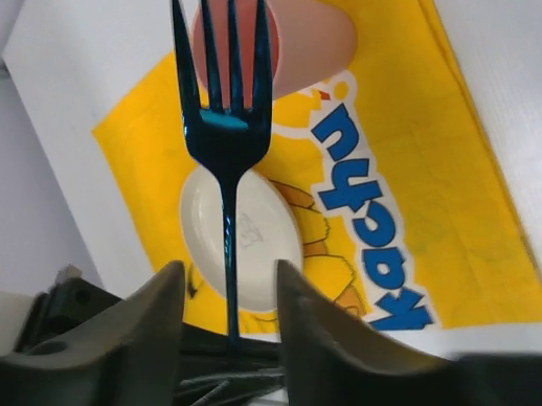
If a lamp at the camera lit two equally pale objects, which would get more light, the pink cup near 308,32 or the dark blue fork near 224,132?
the dark blue fork
If a robot cleared objects in order of distance from the camera, farthest first, would the pink cup near 308,32 be cleared before the dark blue fork near 224,132?
yes
After rotating the picture half a turn, is the pink cup near 308,32 on the right or left of the dark blue fork near 224,132?
left
Which way would a fan aimed from the pink cup near 308,32 at the dark blue fork near 224,132 push the air, right or left as seen by the camera?
left
